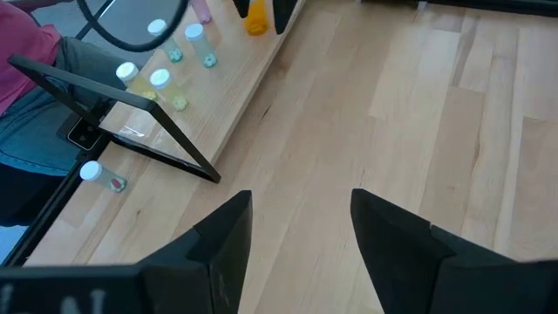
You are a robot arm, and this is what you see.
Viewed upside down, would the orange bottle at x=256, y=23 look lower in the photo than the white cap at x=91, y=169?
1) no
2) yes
2
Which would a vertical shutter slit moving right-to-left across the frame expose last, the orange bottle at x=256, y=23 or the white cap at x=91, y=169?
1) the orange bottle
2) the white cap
2
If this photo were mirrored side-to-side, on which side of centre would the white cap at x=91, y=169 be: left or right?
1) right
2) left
1
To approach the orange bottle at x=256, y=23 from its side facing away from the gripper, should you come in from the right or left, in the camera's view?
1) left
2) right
1
